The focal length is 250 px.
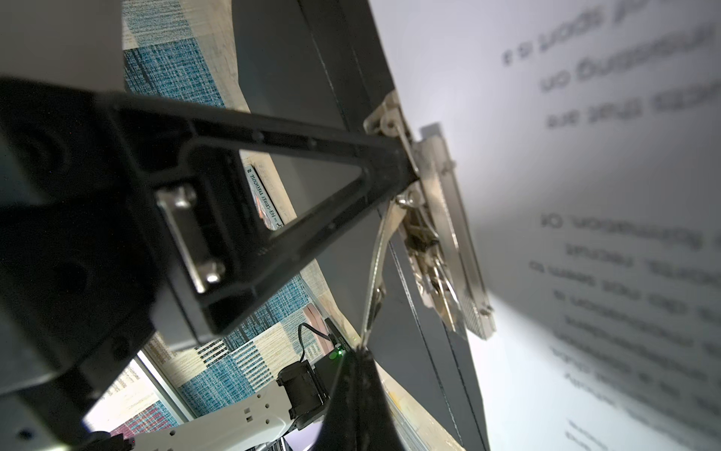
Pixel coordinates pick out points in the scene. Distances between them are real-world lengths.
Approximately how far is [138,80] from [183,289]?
0.653 metres

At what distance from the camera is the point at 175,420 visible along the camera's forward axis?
0.652 metres

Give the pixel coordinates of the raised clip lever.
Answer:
[376, 273]

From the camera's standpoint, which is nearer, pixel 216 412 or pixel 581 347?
pixel 581 347

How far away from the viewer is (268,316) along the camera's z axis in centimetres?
72.9

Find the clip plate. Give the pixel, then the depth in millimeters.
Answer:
(449, 241), 90 millimeters

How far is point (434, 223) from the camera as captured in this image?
93 millimetres

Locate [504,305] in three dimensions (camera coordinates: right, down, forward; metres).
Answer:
(0.049, 0.026, 0.085)

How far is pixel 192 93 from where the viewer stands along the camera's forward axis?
1.814 feet

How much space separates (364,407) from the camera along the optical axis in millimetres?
67

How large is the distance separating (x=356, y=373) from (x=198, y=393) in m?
0.829

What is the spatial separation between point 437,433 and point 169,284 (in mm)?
249

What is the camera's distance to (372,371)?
0.081 m

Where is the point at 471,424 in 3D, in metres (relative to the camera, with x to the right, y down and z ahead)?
(0.070, 0.115, 0.155)

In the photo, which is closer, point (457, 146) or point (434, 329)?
point (457, 146)

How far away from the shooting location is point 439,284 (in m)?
0.107

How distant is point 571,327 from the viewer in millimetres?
66

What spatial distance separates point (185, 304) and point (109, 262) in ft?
0.068

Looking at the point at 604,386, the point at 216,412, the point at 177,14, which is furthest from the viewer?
the point at 177,14
